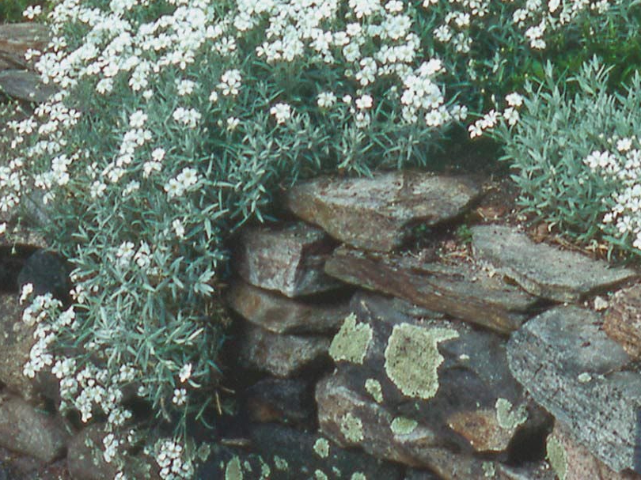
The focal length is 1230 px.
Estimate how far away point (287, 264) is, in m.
4.238
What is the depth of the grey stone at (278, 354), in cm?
430.1
